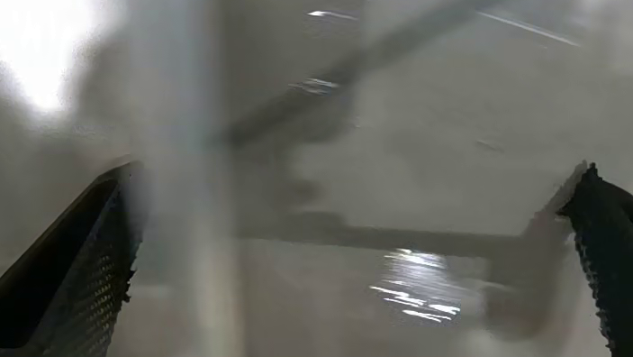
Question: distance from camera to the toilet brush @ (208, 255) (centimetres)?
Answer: 13.3 centimetres

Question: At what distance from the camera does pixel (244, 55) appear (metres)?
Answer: 0.119 metres

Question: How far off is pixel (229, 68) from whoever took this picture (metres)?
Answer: 0.120 metres

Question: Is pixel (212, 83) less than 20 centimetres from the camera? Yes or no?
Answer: Yes

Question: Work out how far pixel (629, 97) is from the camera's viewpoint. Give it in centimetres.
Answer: 11.5 centimetres

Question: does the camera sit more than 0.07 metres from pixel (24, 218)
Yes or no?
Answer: Yes

